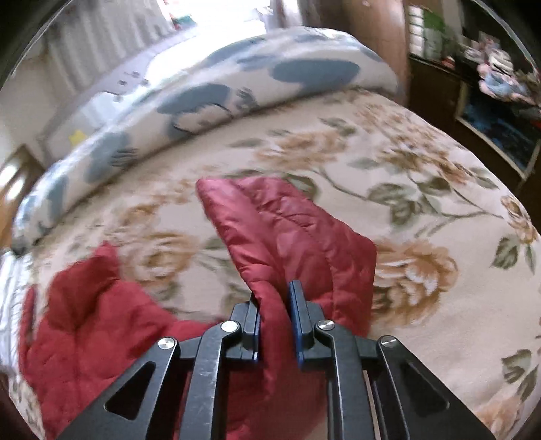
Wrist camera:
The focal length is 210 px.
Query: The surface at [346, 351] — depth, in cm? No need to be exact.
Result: 6 cm
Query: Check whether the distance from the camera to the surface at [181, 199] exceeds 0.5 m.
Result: no
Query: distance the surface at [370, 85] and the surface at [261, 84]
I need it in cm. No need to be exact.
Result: 37 cm
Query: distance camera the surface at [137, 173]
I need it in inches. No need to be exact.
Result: 19 in
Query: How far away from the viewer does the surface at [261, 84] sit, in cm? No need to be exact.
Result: 49 cm
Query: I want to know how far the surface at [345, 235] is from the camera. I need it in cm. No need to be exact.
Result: 16 cm
